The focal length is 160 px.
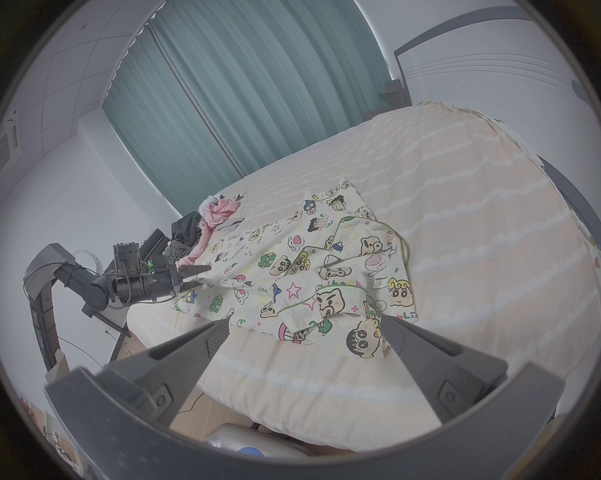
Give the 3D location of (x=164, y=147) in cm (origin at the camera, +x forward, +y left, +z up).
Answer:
(149.0, 172.0, 117.4)

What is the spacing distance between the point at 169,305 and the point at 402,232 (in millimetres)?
637

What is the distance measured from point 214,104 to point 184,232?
141.7 centimetres

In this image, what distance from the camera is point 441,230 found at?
0.194 metres

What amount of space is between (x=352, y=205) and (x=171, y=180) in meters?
2.564

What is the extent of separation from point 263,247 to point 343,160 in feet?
1.581

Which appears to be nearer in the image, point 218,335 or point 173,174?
point 218,335

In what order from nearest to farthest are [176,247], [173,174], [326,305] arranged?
[326,305], [176,247], [173,174]

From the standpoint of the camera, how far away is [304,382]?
0.556ft

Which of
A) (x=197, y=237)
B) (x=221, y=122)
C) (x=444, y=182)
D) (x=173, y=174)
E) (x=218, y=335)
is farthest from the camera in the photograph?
(x=173, y=174)

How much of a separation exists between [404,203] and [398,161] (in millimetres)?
155

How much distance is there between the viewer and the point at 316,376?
0.554ft

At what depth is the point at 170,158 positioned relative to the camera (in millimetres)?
1608

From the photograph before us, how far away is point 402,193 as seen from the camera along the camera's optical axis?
29.7cm

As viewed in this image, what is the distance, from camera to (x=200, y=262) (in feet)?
1.884

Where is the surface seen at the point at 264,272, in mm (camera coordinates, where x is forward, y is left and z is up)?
(357, 79, -73)

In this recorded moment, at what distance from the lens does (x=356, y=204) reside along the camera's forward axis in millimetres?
364

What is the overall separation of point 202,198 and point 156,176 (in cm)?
86.0

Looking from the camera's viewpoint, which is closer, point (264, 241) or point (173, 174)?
point (264, 241)

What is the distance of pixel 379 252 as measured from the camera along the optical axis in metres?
0.258

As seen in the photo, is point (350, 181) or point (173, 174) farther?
point (173, 174)

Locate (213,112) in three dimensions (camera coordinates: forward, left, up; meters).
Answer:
(1.244, 0.881, 1.289)

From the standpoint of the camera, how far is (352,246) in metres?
0.277
